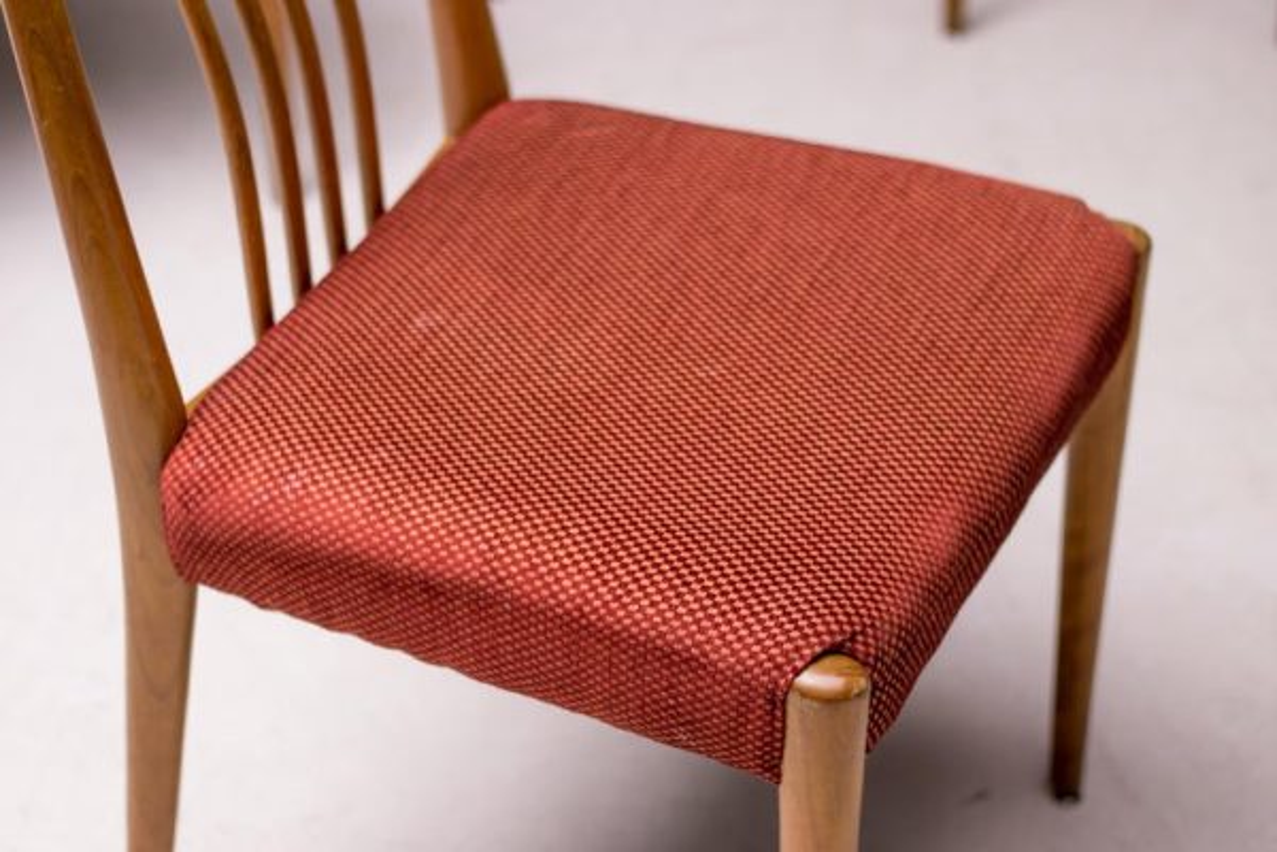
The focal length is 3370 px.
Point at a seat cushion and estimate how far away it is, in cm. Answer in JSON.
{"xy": [658, 418], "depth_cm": 191.1}
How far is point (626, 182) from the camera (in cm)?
210.1
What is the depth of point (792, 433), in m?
1.903
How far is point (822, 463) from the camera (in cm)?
188.2
